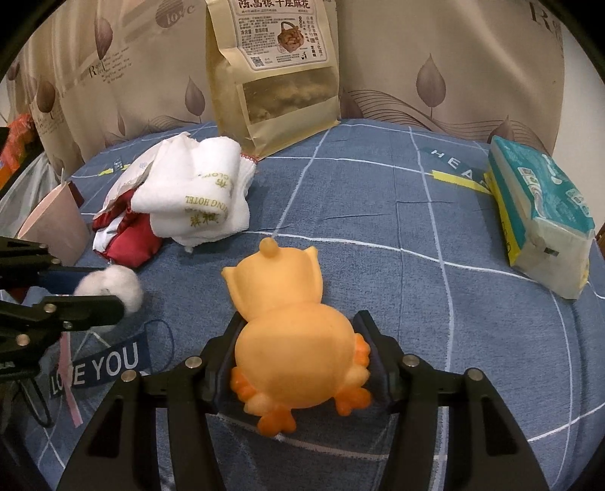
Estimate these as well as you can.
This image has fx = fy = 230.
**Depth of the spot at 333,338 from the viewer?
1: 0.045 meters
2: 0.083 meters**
2

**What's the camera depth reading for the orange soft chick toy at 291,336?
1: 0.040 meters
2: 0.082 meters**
2

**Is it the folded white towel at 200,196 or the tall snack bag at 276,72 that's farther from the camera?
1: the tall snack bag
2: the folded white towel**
1

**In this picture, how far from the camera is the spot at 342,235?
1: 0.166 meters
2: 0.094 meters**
1

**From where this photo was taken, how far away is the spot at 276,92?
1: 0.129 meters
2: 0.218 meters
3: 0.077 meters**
2

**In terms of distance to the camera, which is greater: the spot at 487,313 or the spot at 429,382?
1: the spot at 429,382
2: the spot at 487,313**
2

